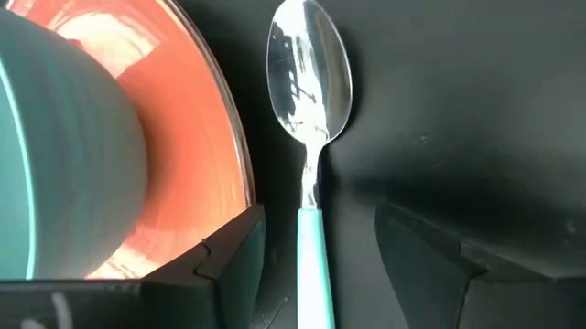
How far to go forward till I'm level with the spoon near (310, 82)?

2cm.

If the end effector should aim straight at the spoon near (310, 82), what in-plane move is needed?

Left: 0cm / up: 5cm.

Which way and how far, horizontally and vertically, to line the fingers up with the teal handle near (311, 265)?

Left: 0cm / down: 2cm.

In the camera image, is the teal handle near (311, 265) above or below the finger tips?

Below.

